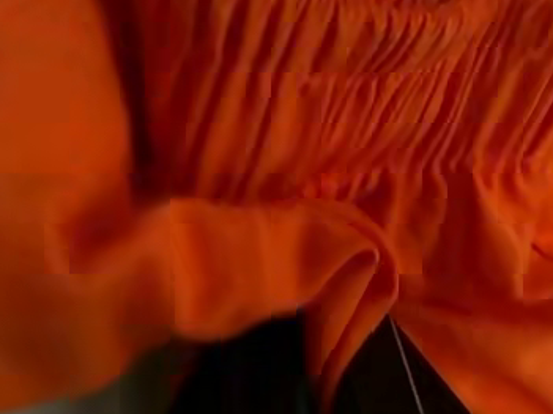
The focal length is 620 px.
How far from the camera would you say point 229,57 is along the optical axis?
65 mm

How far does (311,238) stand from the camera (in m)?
0.067

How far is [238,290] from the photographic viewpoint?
6.4 cm

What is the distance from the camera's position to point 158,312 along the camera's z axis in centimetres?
6.4

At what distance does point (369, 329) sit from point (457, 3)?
4.1 cm

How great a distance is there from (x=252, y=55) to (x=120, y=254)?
2.4 centimetres

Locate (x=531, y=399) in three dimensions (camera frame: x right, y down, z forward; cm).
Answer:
(4.2, 3.2, 10.1)

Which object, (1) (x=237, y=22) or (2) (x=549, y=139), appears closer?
(1) (x=237, y=22)

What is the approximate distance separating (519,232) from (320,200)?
41 mm

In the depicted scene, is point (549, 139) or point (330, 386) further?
point (549, 139)

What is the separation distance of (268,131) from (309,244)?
1.3cm

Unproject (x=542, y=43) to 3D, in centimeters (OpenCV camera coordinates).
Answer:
(3.6, -2.2, 8.7)

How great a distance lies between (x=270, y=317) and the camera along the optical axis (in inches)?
2.57

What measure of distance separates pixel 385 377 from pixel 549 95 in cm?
5.2

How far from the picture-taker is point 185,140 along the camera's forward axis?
0.068 meters

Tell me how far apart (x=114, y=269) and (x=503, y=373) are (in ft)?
0.220

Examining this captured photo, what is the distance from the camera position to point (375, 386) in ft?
0.208

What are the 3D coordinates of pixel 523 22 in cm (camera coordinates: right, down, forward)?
(3.2, -2.4, 8.4)

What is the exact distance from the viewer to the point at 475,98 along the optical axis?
0.278ft

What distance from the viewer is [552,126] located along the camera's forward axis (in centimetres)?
9.7
